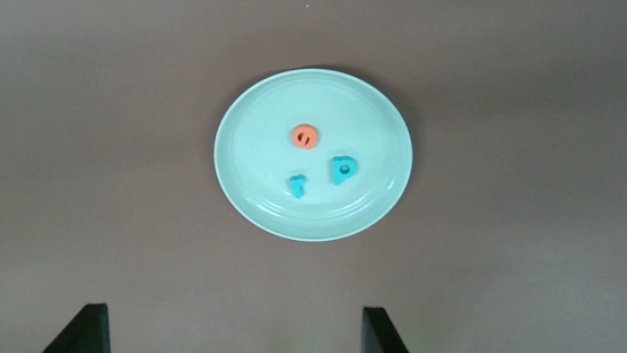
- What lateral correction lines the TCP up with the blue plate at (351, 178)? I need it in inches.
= right by 4.1
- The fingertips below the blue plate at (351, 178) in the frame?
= yes
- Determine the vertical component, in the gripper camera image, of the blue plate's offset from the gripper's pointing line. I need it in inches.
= up by 0.1
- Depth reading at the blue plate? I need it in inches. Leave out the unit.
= 18.4
